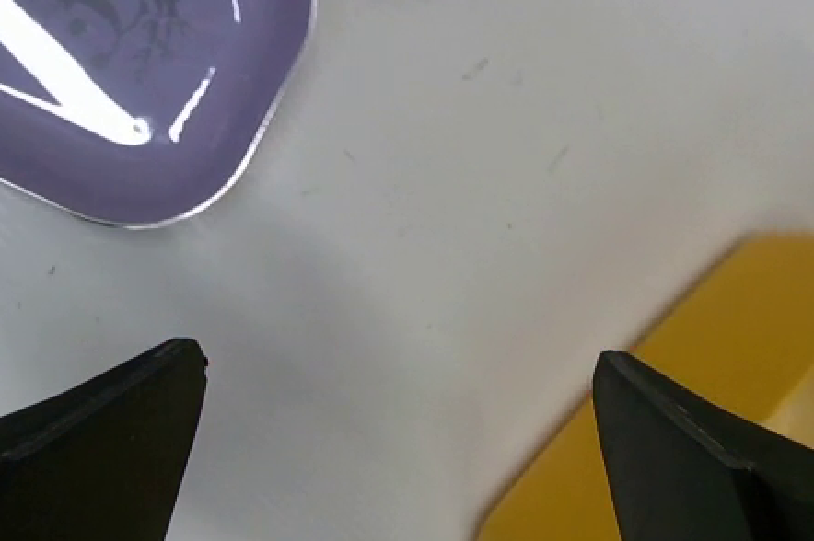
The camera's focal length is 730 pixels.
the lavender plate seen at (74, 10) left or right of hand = left
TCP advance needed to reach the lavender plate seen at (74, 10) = 176 mm
